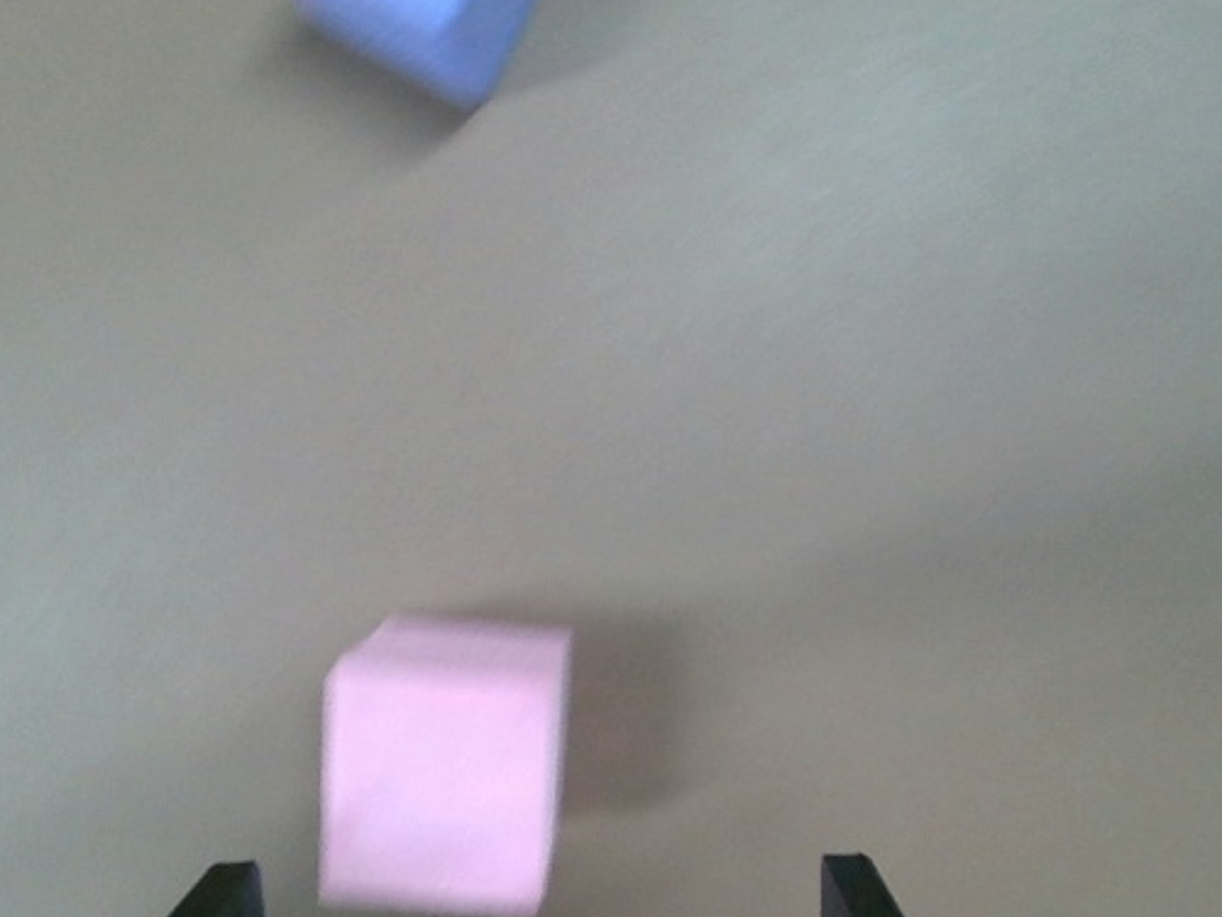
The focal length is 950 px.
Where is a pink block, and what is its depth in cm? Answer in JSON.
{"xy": [443, 722], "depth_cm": 24.3}
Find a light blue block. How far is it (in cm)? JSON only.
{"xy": [433, 6], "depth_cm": 23.0}
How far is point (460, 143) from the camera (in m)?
0.288
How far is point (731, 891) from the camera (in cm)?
31.0
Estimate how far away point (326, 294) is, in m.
0.294
